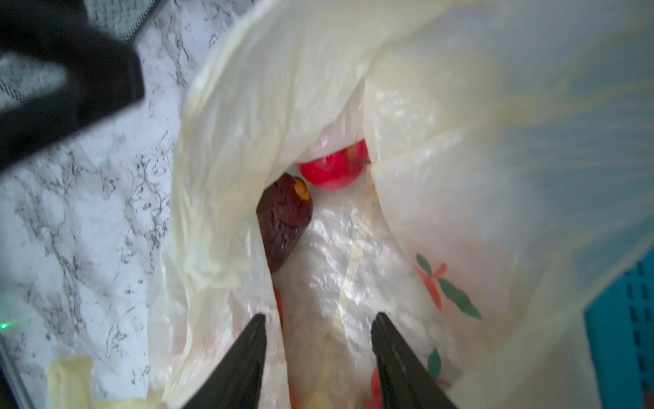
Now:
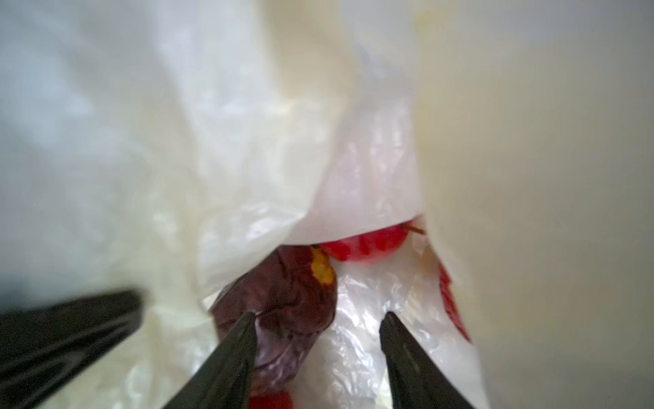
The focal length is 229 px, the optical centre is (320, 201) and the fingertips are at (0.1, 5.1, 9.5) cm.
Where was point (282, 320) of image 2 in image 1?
[276, 213]
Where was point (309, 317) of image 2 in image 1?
[290, 212]
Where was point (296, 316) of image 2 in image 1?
[284, 212]
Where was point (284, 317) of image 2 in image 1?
[277, 211]
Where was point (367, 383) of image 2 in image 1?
[334, 282]
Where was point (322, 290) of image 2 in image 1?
[302, 202]
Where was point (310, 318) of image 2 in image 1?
[291, 213]
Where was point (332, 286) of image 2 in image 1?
[309, 202]
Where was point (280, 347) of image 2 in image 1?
[274, 232]
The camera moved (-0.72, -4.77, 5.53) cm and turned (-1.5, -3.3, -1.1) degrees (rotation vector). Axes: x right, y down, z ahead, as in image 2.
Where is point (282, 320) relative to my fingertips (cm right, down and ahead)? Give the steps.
In image 1: (276, 213)
Lens distortion: small
With the camera's turn undone = (276, 213) rotated by (1.5, 3.3, 1.1) degrees = (289, 206)
Parallax in y = 206 - 320 = -114 px
Pixels from centre = 206 - 201 = 5 px
Depth = (focal length * move down - pixels from centre * move ahead) / parallax = (229 * (-4.77) - 5 * 5.53) / (-114) = (-1092.33 - 27.65) / (-114) = -1119.98 / (-114) = 9.8 cm
Right of the camera ~ -1.6 cm
Down from the camera ~ 4.8 cm
From the fingertips = (right, down, depth) - fingertips = (-1.6, 4.8, 9.8) - (0.1, 5.1, 9.5) = (-1.7, -0.3, 0.3) cm
Between the fingers? yes
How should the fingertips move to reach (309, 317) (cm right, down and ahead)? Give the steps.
In image 1: (290, 212)
Lens distortion: small
With the camera's turn undone = (290, 212) rotated by (1.5, 3.3, 1.1) degrees = (303, 206)
Parallax in y = 206 - 317 = -111 px
Pixels from centre = 206 - 201 = 5 px
Depth = (focal length * move down - pixels from centre * move ahead) / parallax = (229 * (-4.77) - 5 * 5.53) / (-111) = (-1092.33 - 27.65) / (-111) = -1119.98 / (-111) = 10.1 cm
Right of the camera ~ -0.5 cm
Down from the camera ~ 4.8 cm
From the fingertips = (right, down, depth) - fingertips = (-0.5, 4.8, 10.1) - (0.1, 5.1, 9.5) = (-0.6, -0.3, 0.6) cm
Between the fingers? maybe
